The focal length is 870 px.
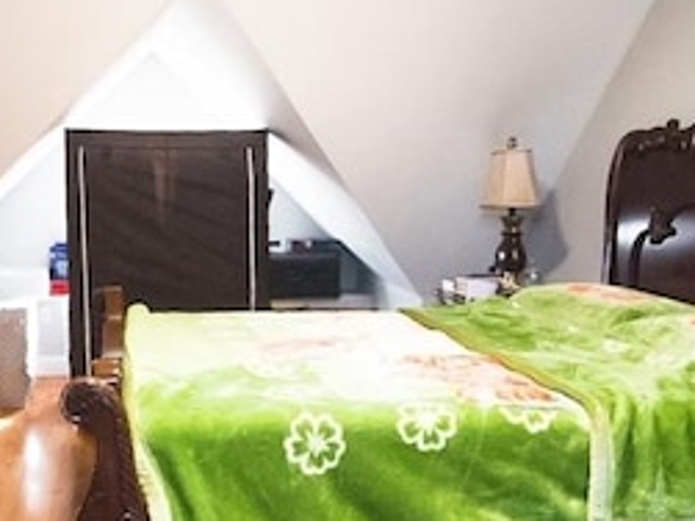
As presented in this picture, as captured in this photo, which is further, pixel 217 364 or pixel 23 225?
pixel 23 225

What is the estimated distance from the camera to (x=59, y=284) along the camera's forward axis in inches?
211

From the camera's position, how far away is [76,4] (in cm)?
326

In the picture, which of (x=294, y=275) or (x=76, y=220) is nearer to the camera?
(x=76, y=220)

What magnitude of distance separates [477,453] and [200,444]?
23.1 inches

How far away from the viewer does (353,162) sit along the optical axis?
4256 mm

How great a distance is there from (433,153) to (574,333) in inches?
63.3

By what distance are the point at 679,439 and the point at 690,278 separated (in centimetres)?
143

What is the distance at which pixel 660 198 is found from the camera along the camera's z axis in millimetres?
3546

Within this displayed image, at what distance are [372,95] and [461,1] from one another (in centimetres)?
54

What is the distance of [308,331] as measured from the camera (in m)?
2.95

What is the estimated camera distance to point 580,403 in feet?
6.78

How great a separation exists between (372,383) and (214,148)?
3.34 m

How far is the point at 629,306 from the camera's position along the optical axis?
9.88 feet

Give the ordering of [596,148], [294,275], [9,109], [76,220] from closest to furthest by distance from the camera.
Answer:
1. [9,109]
2. [596,148]
3. [76,220]
4. [294,275]

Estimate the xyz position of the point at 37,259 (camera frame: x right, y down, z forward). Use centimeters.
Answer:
(-207, -1, 550)

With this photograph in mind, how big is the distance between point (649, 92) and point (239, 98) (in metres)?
2.06

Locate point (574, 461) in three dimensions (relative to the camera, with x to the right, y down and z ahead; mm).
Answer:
(457, 424, 1980)

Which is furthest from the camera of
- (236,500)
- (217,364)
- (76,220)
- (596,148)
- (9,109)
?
(76,220)

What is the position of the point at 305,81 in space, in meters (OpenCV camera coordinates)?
(-0.20, -0.79, 3.86)

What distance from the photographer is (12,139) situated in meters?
3.56

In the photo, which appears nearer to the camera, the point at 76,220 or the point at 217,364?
the point at 217,364

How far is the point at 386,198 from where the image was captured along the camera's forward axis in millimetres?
4465
